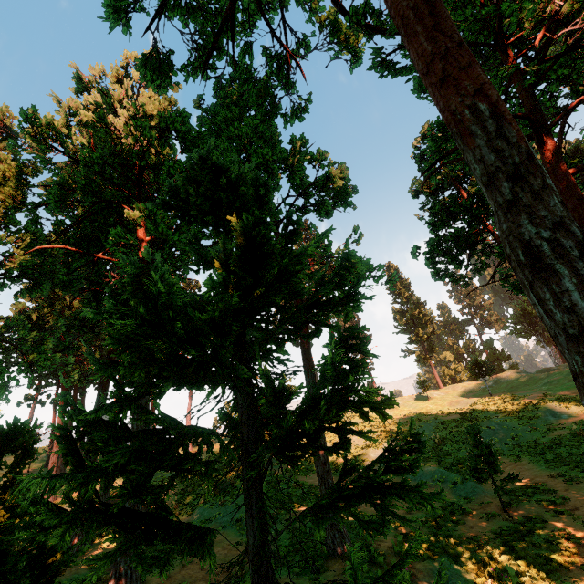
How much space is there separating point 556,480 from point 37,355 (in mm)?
25353

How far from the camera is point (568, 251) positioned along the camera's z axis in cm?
330

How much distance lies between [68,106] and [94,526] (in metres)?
15.5

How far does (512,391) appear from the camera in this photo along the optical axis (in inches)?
1436

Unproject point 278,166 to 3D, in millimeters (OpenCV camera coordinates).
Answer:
(-510, -4841, 11266)

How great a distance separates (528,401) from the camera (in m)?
26.0

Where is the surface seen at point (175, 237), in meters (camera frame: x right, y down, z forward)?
(-4.10, -1.91, 10.28)

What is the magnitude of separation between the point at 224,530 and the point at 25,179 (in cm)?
2002

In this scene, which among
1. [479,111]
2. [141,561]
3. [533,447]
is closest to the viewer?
[141,561]

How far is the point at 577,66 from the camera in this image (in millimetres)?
9875

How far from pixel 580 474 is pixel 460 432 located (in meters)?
9.32

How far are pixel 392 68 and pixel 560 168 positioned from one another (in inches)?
236

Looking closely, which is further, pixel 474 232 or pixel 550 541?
pixel 474 232

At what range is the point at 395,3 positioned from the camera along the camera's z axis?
4863 mm

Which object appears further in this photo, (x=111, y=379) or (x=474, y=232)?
(x=474, y=232)

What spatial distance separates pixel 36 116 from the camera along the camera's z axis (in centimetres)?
1095

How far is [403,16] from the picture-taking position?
15.7 ft

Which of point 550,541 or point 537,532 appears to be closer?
point 550,541

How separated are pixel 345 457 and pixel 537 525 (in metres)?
11.0

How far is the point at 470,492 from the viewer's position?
15.2m

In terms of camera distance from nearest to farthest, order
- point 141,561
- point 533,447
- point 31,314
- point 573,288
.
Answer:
point 573,288
point 141,561
point 533,447
point 31,314

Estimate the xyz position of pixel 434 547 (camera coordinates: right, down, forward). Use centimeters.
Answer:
(515, 923, 1053)

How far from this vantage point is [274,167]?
1125 cm
